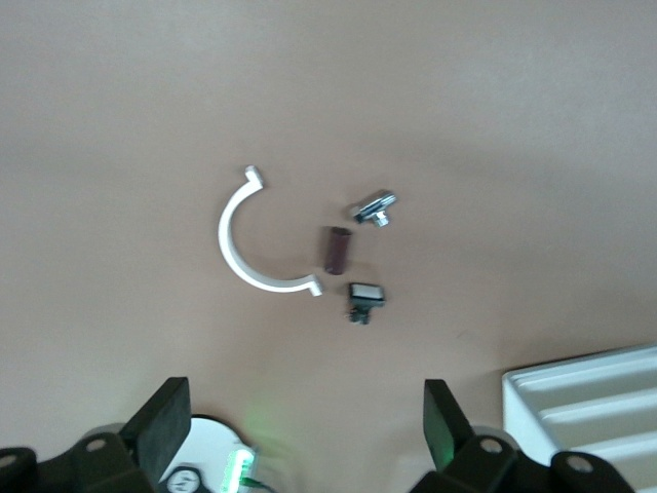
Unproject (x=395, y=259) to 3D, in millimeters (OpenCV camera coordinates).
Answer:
(92, 12, 572)

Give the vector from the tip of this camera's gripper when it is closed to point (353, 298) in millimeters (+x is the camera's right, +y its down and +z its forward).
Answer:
(41, 4, 397)

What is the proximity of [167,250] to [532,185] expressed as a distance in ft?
1.66

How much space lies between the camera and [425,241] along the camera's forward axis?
56.3 cm

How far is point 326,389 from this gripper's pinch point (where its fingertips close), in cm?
52.9

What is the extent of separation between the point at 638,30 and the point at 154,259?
2.202 ft

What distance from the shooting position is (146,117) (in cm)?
48.0

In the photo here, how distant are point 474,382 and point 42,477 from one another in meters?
0.68

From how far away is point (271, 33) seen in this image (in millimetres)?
449

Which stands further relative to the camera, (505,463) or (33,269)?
(33,269)

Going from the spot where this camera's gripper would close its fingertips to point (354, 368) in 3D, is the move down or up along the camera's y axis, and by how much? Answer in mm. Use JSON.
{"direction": "down", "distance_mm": 129}

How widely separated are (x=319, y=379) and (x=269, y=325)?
0.434 feet

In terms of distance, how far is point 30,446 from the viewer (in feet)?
2.27

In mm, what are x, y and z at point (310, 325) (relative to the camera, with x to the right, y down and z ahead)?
(-33, 114, 612)

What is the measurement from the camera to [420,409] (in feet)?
2.27

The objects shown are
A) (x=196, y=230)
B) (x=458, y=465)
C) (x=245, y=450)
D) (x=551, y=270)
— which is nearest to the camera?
(x=458, y=465)

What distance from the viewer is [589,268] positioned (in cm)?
59.1

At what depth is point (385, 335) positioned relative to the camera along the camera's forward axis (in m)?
0.62

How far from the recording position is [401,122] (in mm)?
495

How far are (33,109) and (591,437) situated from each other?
85.7 cm

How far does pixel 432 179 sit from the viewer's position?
1.724 feet

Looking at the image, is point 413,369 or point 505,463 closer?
point 505,463

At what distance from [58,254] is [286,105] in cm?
37.9

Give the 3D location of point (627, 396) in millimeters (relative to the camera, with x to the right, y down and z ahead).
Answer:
(437, 215, 582)

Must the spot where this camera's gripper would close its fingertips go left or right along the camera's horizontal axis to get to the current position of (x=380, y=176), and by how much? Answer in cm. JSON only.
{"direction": "right", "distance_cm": 7.4}

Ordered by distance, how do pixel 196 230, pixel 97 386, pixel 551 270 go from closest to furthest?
1. pixel 196 230
2. pixel 551 270
3. pixel 97 386
